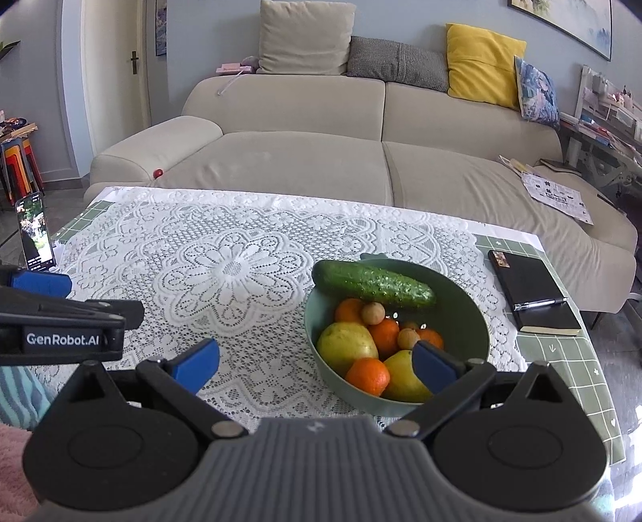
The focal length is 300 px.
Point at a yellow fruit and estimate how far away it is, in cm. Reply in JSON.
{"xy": [344, 343], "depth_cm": 29.1}
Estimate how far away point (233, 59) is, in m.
1.276
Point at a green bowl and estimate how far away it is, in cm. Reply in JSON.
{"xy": [456, 316], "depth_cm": 33.2}
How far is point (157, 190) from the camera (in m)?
0.721
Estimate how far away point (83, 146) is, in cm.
173.0
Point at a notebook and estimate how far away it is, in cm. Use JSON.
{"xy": [525, 278], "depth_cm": 46.2}
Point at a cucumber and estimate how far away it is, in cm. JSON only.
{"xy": [335, 278], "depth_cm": 30.8}
